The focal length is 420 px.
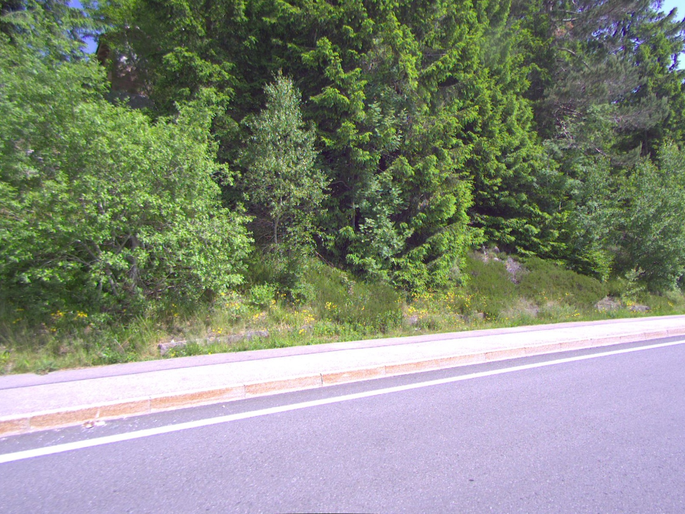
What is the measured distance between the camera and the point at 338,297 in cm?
1050

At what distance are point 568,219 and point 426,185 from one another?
8324mm

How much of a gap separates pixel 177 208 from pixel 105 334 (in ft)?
8.46

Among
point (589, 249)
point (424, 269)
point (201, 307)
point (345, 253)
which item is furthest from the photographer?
point (589, 249)

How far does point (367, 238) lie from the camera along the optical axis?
12650 mm

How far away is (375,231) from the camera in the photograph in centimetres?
1158

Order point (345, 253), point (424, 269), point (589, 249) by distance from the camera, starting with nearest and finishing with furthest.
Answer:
point (345, 253) < point (424, 269) < point (589, 249)

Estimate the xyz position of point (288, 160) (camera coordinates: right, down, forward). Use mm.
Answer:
(-1282, -2180, 9888)

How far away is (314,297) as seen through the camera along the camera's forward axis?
10.1 meters

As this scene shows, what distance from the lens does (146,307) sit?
25.5 feet

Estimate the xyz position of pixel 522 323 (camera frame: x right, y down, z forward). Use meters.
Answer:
(4.60, 1.63, 10.89)

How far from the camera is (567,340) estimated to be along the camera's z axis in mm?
8083

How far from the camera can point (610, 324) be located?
10297 mm

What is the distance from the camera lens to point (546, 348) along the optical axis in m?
7.66

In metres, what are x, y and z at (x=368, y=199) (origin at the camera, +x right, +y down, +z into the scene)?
(0.74, -1.59, 12.20)

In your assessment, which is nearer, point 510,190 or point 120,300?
point 120,300

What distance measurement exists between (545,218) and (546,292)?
12.6 ft

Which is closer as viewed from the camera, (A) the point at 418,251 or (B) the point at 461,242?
(A) the point at 418,251

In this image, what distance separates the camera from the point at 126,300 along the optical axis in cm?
768

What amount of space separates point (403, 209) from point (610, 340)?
21.3ft

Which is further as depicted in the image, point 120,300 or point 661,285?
point 661,285

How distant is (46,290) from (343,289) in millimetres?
6364

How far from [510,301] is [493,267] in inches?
69.9
